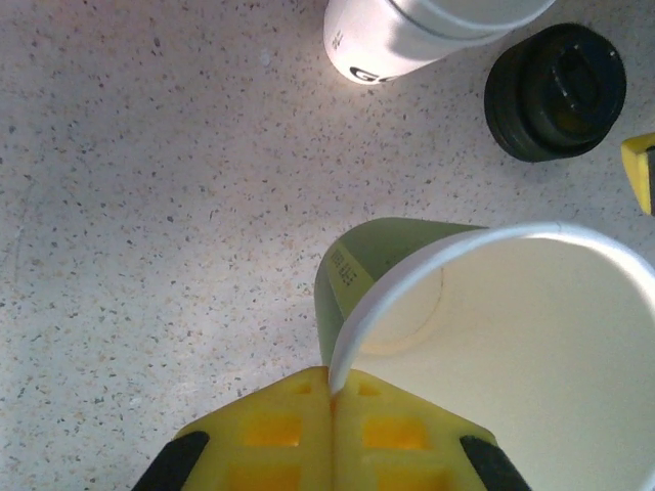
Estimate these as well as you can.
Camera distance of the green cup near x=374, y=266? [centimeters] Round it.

10 cm or so.

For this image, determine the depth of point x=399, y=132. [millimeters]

It's about 277 mm away.

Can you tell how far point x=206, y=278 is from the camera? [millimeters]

Estimated at 256 mm.

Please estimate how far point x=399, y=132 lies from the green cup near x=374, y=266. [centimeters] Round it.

Around 20 cm, point to point.

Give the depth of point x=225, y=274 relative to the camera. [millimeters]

I'd estimate 259 mm.

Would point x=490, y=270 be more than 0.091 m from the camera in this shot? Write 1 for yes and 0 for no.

1

